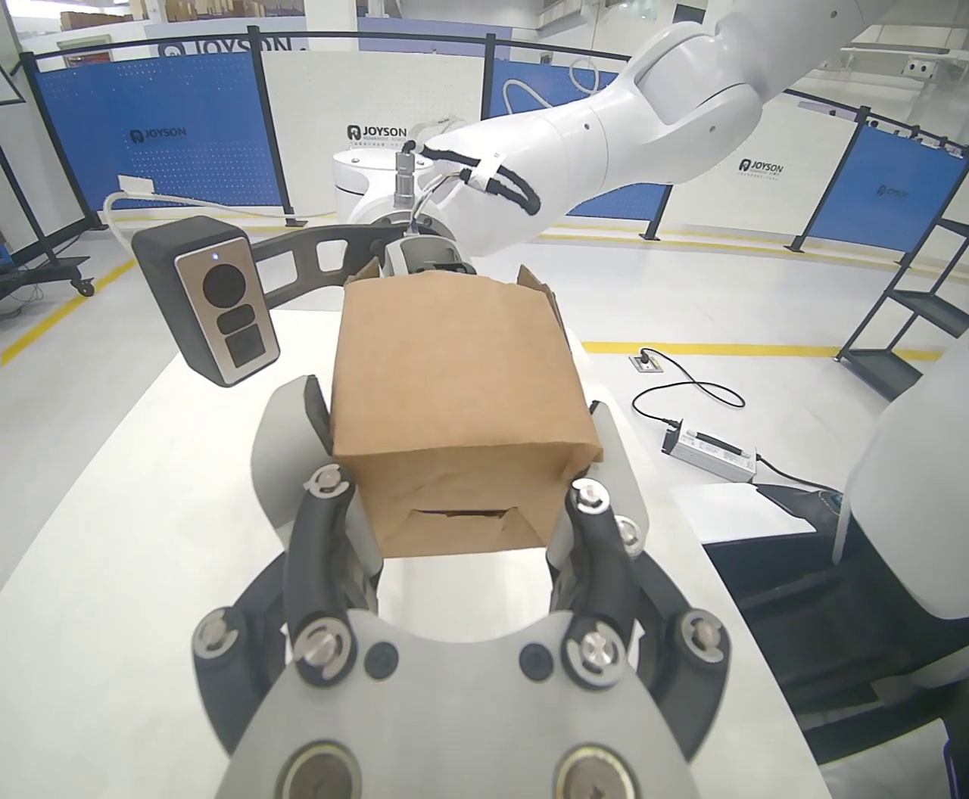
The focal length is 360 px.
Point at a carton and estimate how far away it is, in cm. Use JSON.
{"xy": [454, 340], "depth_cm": 12.0}
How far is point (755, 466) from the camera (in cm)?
113.3
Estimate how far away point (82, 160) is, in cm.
227.2
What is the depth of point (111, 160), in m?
2.309
